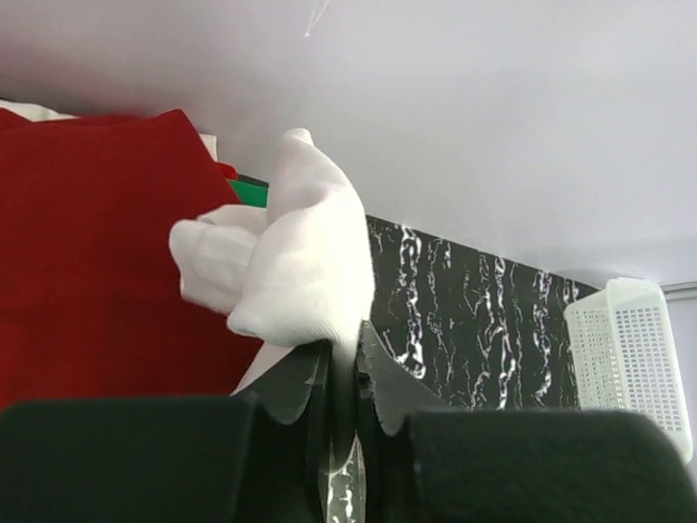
Where along the depth axis is the dark red t-shirt at <92, 252>, counting from the camera?
A. 268 millimetres
B. 172 millimetres
A.
Tell me how far into the scene the spot at pixel <371, 45> sits, measured from the camera.
A. 69 millimetres
B. 289 millimetres
C. 34 millimetres
D. 142 millimetres
B.
Need depth of the spot at pixel <369, 234> from the camera.
A. 1167 millimetres
B. 589 millimetres
B.
Need depth of the spot at pixel <676, 13> from the camera.
A. 511 millimetres
B. 60 millimetres
C. 250 millimetres
D. 122 millimetres
C.
Report the depth value at the spot at pixel <595, 140>.
A. 184 millimetres
B. 386 millimetres
B.
Could you estimate how far the spot at pixel <54, 304> is from the camera?
A. 153 millimetres
B. 251 millimetres
C. 412 millimetres
B.
Let me check the distance from the dark red t-shirt at <92, 252> to the spot at pixel <676, 13>.
A. 1133 millimetres
B. 782 millimetres
C. 373 millimetres
D. 540 millimetres
C.
